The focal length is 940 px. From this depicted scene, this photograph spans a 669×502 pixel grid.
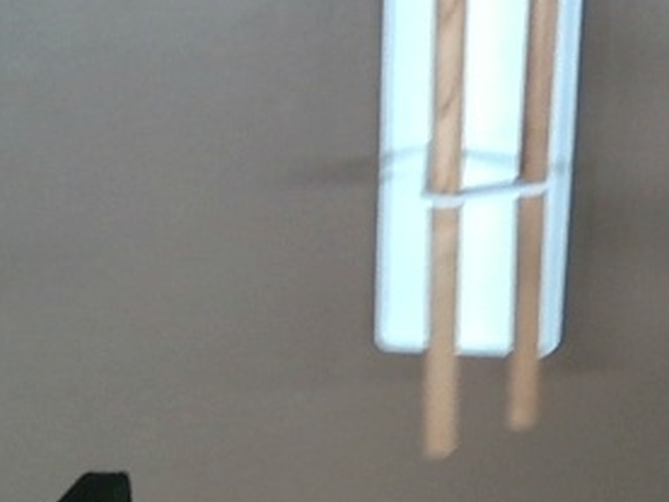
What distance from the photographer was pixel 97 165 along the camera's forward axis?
554 mm

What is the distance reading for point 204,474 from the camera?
1.975ft

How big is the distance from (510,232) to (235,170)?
16.6cm

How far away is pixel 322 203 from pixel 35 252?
17.0 cm

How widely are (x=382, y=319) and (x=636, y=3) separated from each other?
0.230 meters

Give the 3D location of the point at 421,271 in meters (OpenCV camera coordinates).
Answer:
(0.049, 0.011, 0.522)

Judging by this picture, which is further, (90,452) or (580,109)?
(90,452)

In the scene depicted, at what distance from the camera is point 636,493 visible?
573 mm

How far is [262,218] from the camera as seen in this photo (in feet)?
1.810

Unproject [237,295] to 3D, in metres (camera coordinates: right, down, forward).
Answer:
(-0.055, 0.025, 0.567)

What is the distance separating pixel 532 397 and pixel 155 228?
0.240 metres

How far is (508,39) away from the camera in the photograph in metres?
0.497

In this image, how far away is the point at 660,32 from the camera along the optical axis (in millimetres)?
494

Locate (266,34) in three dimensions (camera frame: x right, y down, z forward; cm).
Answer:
(-3.7, -12.0, 52.2)

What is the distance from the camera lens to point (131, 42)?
0.532 m

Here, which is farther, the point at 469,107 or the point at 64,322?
the point at 64,322

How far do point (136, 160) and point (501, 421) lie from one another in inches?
10.41

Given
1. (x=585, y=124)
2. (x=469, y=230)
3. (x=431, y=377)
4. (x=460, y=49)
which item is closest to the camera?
(x=460, y=49)

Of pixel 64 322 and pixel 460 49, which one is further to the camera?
pixel 64 322

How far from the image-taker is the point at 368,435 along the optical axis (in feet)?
1.911

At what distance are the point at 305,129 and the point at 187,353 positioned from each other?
0.507 feet

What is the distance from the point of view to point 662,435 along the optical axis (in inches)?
22.05

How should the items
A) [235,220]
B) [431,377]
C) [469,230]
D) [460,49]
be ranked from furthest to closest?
1. [235,220]
2. [469,230]
3. [431,377]
4. [460,49]
